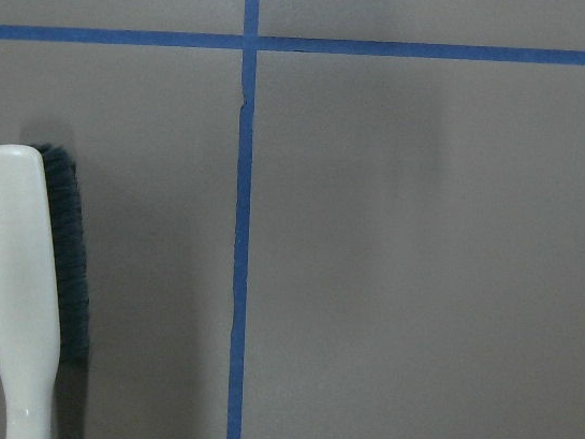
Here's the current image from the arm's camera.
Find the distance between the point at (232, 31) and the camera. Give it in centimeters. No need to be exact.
35 centimeters.
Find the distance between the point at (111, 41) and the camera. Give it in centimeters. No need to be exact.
35 centimeters.
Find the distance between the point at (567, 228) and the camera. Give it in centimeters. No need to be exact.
36 centimeters.
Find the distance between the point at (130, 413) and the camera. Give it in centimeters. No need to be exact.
36 centimeters.
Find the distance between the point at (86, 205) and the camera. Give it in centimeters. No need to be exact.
35 centimeters.
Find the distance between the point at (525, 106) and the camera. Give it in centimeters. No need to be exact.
35 centimeters.
